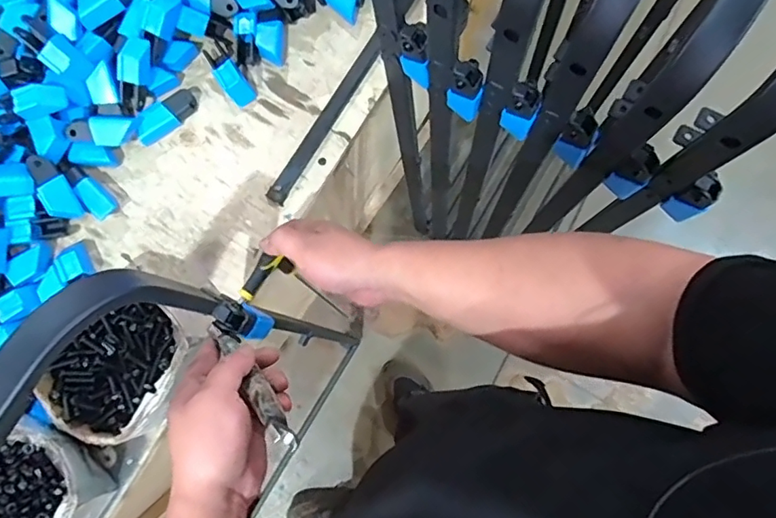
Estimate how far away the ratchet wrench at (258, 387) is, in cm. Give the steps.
Opposite edges: (212, 322), (296, 448)
Actual span across the line of sight ~ 12.6 cm
Span in pixels = sqrt((296 - 212)**2 + (448 - 322)**2) = 151 px
Focal length ~ 520 px
Depth = focal length * actual span / span in pixels = 520 * 12.6 / 151 = 43.4 cm
